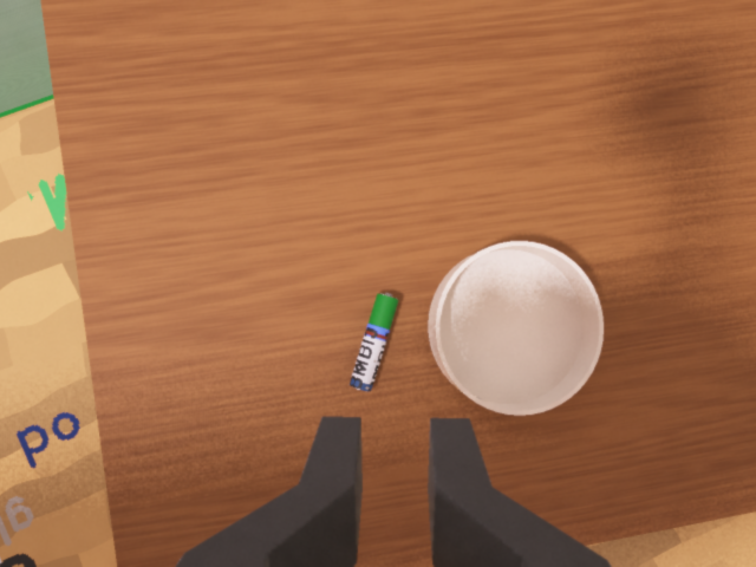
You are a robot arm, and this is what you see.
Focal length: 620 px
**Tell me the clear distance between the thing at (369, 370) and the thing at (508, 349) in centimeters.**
1.6

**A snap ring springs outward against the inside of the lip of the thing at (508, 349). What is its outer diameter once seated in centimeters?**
7.3

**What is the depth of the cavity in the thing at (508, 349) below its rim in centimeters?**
1.6

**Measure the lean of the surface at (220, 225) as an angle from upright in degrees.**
90

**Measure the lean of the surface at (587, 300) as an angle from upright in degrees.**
2

